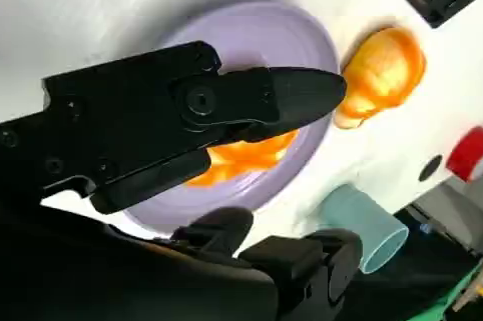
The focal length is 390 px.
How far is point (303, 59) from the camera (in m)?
0.302
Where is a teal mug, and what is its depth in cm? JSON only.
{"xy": [364, 227], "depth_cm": 46.5}
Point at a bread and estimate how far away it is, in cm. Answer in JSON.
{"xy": [246, 155], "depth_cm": 30.1}
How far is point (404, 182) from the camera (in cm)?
63.9
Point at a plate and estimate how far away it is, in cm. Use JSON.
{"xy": [265, 36], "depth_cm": 26.7}
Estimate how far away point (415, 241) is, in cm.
107.2
